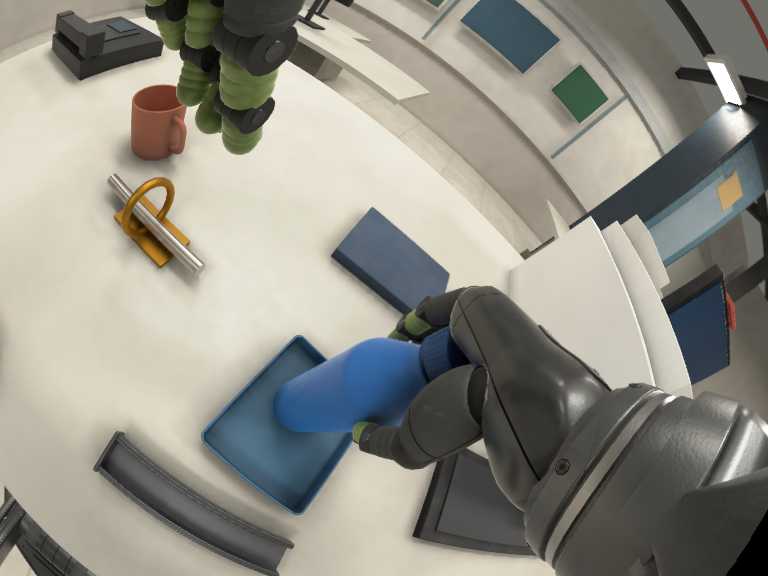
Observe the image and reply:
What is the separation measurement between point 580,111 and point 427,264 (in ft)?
12.104

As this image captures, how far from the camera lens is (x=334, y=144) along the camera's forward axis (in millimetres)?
655

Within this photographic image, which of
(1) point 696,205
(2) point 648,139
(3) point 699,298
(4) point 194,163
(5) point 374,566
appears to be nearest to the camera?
(5) point 374,566

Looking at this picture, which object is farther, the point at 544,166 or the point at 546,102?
the point at 544,166

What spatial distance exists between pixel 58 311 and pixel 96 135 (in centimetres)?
34.5

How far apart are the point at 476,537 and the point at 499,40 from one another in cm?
406.2

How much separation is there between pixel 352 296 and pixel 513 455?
41.4cm

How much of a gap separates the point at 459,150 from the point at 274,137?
3.646 meters

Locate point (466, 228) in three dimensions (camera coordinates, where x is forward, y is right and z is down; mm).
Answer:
(832, 247, -178)

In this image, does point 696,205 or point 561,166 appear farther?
point 561,166

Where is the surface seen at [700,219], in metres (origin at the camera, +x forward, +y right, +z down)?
(1.358, 2.722, -0.589)

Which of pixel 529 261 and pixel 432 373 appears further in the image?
pixel 529 261

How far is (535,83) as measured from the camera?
2.632m

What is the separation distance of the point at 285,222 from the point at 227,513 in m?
0.425

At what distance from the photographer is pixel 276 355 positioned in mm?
319

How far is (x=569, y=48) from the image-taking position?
2129 mm

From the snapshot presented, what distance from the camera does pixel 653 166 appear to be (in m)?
1.764

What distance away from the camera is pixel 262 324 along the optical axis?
0.357 m

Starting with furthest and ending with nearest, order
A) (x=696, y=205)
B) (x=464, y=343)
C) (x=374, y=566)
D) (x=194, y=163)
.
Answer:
(x=696, y=205)
(x=194, y=163)
(x=374, y=566)
(x=464, y=343)

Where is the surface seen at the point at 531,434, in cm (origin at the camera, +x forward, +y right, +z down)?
(6.2, 3.8, 3.8)

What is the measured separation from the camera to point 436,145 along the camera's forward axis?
3.292 m

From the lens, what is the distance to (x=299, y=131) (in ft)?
1.977

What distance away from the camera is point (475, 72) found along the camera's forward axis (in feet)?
9.277
